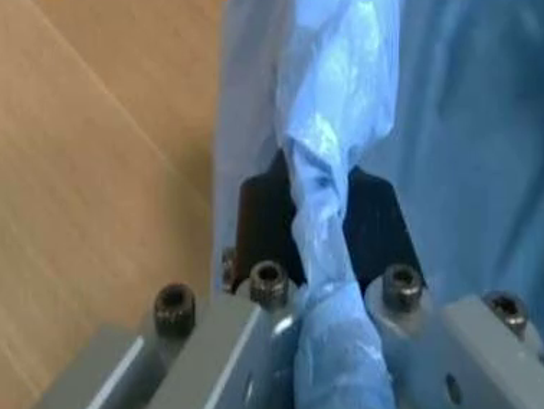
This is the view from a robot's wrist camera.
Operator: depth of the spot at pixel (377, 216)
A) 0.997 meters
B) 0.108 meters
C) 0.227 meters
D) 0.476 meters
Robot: B) 0.108 meters
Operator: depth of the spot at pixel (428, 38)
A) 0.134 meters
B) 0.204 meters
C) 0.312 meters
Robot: B) 0.204 meters
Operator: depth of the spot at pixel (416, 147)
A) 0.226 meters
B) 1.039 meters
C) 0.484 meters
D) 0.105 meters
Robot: A) 0.226 meters
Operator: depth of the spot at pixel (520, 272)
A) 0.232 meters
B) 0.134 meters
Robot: A) 0.232 meters
